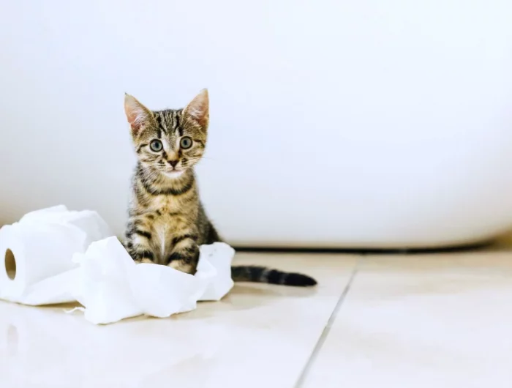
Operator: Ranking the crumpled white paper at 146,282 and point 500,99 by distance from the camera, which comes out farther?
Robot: Point 500,99
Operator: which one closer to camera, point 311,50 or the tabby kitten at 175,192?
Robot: The tabby kitten at 175,192
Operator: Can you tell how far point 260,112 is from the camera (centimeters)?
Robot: Around 117.8 cm
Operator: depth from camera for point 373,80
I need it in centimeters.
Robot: Around 114.2 cm
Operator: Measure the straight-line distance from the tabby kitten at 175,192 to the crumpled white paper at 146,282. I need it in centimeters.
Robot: Around 12.1 cm
